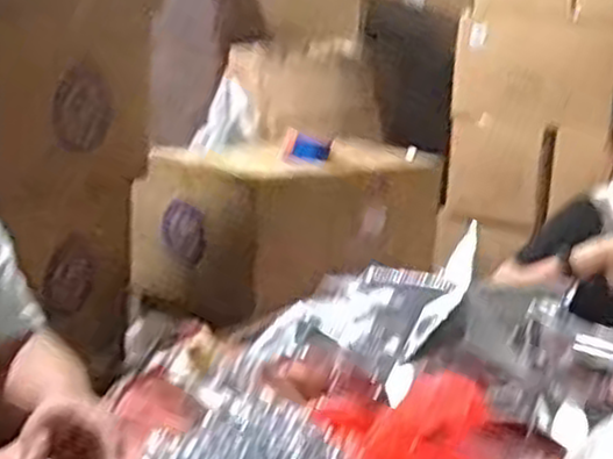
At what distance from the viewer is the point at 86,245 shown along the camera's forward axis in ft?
7.65

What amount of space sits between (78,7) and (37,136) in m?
0.30

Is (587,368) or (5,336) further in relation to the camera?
(5,336)

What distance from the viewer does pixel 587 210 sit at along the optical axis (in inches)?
56.20

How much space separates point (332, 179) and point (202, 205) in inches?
15.77

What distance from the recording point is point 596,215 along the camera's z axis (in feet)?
4.65

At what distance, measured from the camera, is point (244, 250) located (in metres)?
2.72

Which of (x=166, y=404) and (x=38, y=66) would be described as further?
(x=38, y=66)

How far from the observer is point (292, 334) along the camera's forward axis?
1130 millimetres

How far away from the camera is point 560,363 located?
1.09 m

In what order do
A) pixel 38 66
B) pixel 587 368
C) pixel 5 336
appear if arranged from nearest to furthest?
pixel 587 368, pixel 5 336, pixel 38 66

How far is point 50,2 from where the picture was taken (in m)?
2.09

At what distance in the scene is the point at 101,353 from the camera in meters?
2.45

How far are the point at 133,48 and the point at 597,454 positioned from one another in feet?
5.76

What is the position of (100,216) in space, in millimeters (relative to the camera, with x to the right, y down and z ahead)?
(-486, -30, 2371)

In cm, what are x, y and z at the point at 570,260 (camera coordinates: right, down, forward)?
(41.6, 5.0, 132.0)

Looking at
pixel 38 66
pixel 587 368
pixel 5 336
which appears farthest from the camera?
pixel 38 66

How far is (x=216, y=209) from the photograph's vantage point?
2725 millimetres

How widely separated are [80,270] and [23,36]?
577mm

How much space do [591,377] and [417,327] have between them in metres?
0.27

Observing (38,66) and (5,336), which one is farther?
(38,66)

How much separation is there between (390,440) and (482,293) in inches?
9.93

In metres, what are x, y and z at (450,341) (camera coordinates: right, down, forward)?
(0.181, 0.140, 1.070)
